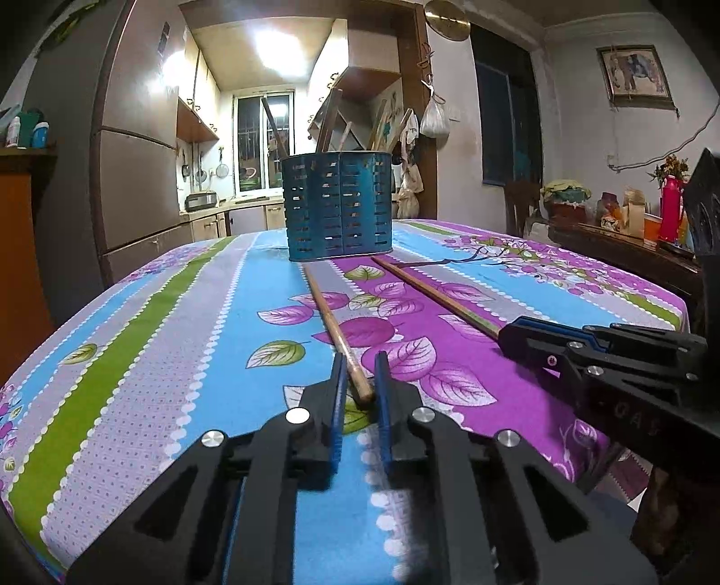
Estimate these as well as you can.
Camera-to-blue perforated utensil holder near x=338, y=207 range? -> In camera coordinates, the blue perforated utensil holder near x=338, y=207 has a depth of 0.34 meters.
Camera-to-surface at x=423, y=299 range? -> In camera coordinates, the surface at x=423, y=299 has a depth of 0.22 meters.
Camera-to-surface at x=240, y=366 range? -> In camera coordinates, the surface at x=240, y=366 has a depth of 0.14 meters.
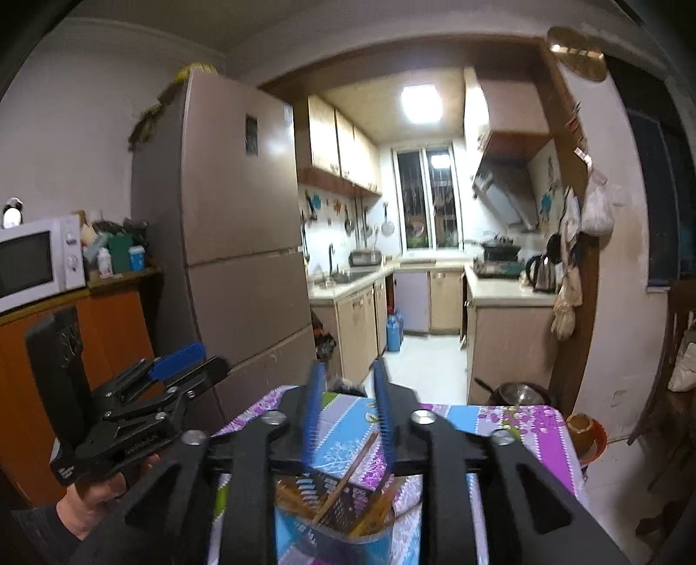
Camera-to-tall fridge near x=243, y=243 range? -> In camera coordinates, the tall fridge near x=243, y=243 has a depth of 0.86 meters.
Camera-to-pan near x=515, y=393 range? -> In camera coordinates, the pan near x=515, y=393 has a depth of 1.17 meters.
Camera-to-surface at x=341, y=201 range? -> In camera coordinates, the surface at x=341, y=201 has a depth of 2.96 meters.
